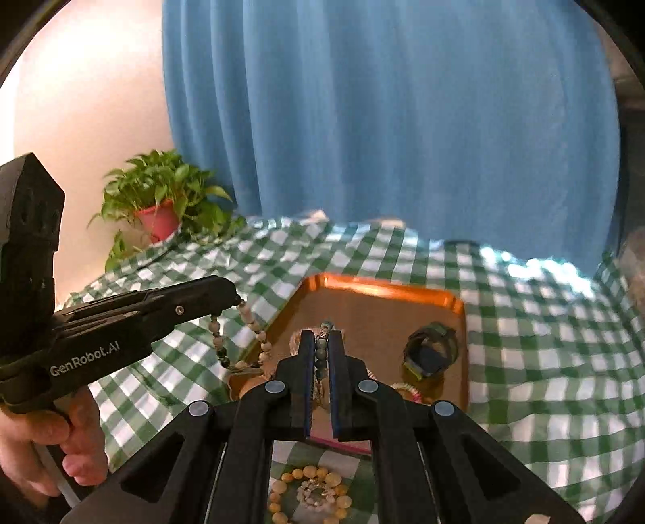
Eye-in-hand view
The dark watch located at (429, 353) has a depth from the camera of 25.1 cm.
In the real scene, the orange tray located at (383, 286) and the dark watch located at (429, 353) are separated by 14.5 cm, point to point.
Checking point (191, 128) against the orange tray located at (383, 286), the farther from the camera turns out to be point (191, 128).
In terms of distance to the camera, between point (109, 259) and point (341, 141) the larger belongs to point (109, 259).
